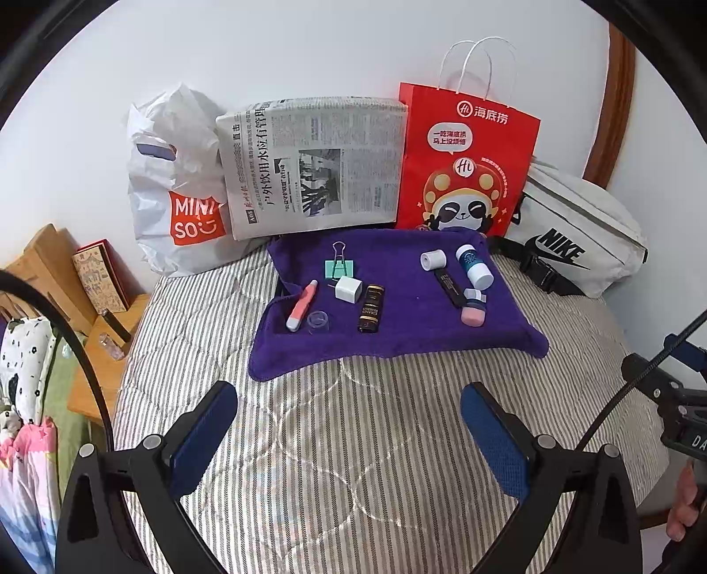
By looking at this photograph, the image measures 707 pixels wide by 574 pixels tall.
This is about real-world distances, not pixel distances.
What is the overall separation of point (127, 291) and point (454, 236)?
862mm

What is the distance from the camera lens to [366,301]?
0.361 m

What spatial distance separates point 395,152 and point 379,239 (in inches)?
5.74

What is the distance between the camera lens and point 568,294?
1.306ft

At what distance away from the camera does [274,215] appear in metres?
0.348

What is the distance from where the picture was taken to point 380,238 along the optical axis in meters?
0.433

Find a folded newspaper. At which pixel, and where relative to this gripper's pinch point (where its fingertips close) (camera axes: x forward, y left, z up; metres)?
(314, 168), offset (0.228, 0.050, 0.236)

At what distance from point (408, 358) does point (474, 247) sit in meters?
0.241

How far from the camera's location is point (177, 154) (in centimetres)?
21.5

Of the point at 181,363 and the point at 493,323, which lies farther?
the point at 493,323

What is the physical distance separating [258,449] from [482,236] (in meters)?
0.461

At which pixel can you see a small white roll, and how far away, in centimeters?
(432,259), 40.1 centimeters

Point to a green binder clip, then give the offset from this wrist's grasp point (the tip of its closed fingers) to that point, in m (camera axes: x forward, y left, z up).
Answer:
[339,266], offset (0.266, 0.013, 0.093)

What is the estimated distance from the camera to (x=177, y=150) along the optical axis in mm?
212

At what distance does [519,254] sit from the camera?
442 mm

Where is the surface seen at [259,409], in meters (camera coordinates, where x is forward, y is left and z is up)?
(0.278, 0.101, -0.116)

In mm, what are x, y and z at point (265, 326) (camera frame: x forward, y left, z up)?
(308, 98, -24)

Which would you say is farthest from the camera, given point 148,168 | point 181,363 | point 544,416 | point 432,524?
point 181,363

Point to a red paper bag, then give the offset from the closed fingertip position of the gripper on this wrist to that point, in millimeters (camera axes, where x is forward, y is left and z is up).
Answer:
(464,168), offset (234, -185, 255)

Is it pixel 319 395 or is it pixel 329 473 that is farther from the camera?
pixel 319 395

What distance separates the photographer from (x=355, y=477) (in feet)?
0.757

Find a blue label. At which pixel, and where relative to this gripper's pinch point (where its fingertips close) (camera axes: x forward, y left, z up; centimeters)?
(474, 265), offset (25.4, -19.4, 9.7)

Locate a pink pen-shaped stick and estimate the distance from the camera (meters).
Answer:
(302, 306), 0.353 meters
